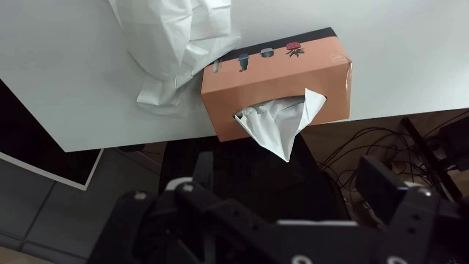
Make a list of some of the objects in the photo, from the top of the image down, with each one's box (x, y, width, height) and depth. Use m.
- white tissue: [109, 0, 131, 107], 0.432 m
- white plastic bag: [137, 35, 102, 71], 0.471 m
- white tissue: [234, 89, 92, 73], 0.414 m

